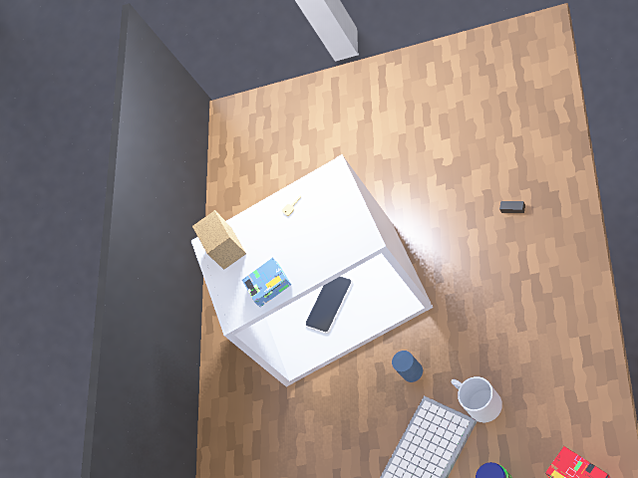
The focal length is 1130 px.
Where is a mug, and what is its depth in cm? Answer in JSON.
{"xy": [478, 398], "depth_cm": 236.8}
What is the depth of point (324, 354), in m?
2.55
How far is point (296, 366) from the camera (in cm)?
256.3
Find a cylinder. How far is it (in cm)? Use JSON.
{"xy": [407, 365], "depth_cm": 239.8}
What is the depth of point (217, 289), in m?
2.38
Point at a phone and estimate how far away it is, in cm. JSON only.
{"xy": [328, 305], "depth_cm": 259.5}
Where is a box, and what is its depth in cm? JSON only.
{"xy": [266, 282], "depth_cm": 230.2}
